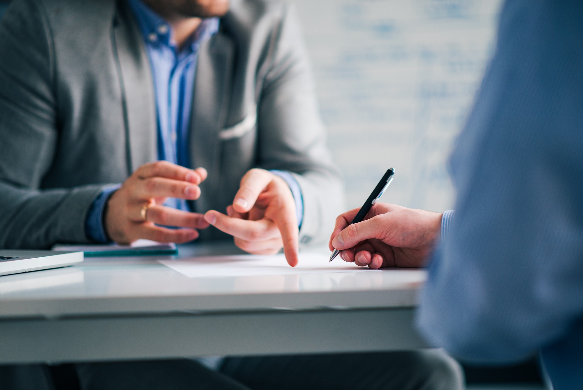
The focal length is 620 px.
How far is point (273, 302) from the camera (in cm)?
63.9
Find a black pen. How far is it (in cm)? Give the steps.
Position in the image: (370, 201)
Opposite edges: (328, 261), (393, 169)
Span in the image = sqrt((393 - 328)**2 + (261 - 169)**2) = 113 px
Real span ~ 15.0 cm
Depth = focal length * real span / span in the image = 620 * 15.0 / 113 = 82.3 cm
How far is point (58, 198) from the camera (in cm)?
104.2
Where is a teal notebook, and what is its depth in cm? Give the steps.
Position in the image: (124, 249)
Opposite edges: (52, 249), (177, 249)
Span in the image = 177 - 52 = 125 px
Real span ~ 19.5 cm
Depth = focal length * real span / span in the image = 620 * 19.5 / 125 = 96.7 cm
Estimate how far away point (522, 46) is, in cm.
55.7
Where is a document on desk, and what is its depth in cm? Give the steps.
Position in the image: (257, 265)
Opposite edges: (160, 261), (380, 270)
Span in the image = sqrt((380 - 160)**2 + (270 - 261)**2) = 220 px
Real span ~ 29.4 cm
Depth = focal length * real span / span in the image = 620 * 29.4 / 220 = 82.9 cm
